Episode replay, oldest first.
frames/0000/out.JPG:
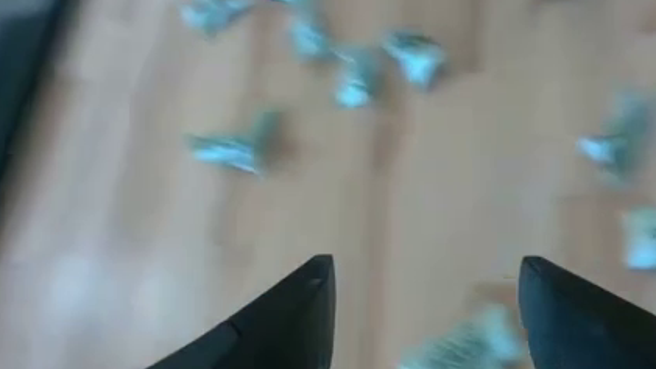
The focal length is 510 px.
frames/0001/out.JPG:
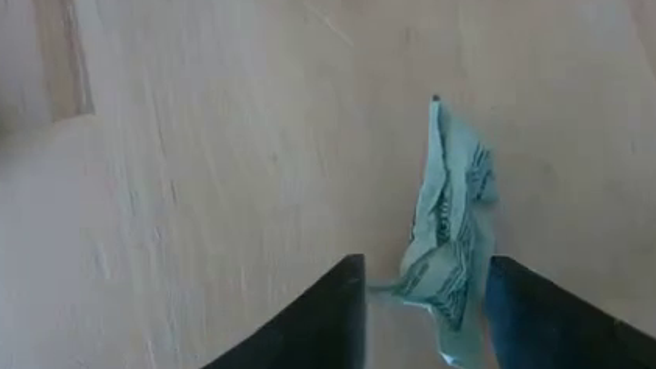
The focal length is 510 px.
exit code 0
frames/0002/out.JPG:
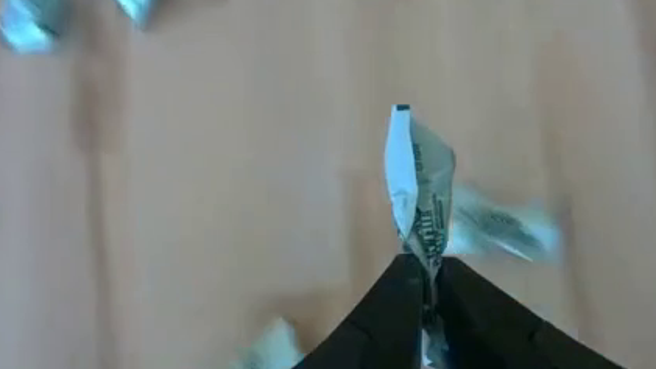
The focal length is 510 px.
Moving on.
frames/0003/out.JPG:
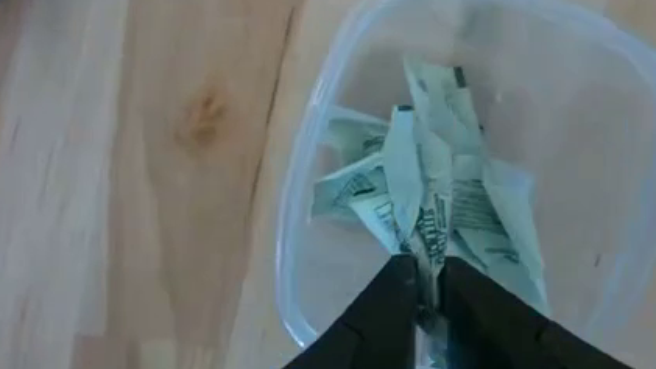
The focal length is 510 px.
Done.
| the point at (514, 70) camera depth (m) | 0.151 |
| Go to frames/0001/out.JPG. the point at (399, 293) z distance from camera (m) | 0.103 |
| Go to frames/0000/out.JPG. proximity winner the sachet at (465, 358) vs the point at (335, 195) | sachet at (465, 358) |
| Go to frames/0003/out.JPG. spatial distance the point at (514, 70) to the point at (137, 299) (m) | 0.132 |
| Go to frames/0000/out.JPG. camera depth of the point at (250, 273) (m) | 0.320 |
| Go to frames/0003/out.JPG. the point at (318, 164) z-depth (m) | 0.149 |
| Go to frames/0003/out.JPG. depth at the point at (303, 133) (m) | 0.147 |
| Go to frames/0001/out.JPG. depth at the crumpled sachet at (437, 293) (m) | 0.100 |
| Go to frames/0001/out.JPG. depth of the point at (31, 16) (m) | 0.135 |
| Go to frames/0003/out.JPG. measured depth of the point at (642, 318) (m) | 0.184 |
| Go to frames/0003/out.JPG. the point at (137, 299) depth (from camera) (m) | 0.153 |
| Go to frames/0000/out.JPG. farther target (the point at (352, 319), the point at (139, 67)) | point at (139, 67) |
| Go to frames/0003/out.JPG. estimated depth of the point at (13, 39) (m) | 0.131 |
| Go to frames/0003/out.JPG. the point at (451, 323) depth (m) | 0.088 |
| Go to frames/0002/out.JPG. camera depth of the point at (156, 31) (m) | 0.225 |
